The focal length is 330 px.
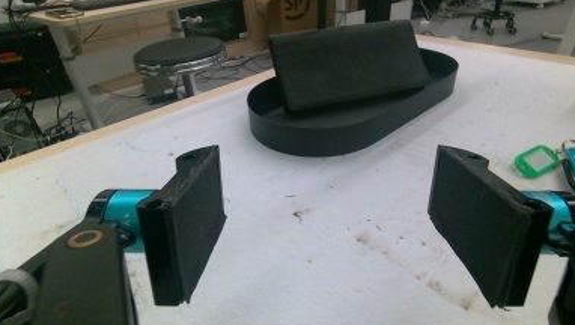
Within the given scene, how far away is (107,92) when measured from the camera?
2.117m

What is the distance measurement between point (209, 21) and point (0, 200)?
2595mm

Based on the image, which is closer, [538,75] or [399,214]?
[399,214]

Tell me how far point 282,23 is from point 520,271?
2580 millimetres

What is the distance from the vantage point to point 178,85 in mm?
2099

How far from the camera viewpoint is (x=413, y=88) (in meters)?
0.398

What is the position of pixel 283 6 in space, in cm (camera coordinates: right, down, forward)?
(-2.6, -113.2, 237.5)

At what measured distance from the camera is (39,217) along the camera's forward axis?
262mm

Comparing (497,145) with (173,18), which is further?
(173,18)

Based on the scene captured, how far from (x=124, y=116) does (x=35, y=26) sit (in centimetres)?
66.5

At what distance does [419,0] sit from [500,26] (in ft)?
2.650

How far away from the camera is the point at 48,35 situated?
184.3 centimetres

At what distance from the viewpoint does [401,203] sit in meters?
0.243

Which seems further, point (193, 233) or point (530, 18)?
point (530, 18)

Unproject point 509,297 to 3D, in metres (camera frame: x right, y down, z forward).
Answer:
(0.052, 0.031, 0.073)

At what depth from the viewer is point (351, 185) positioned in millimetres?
266

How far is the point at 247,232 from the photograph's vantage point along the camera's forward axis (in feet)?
0.759

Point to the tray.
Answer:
[340, 125]
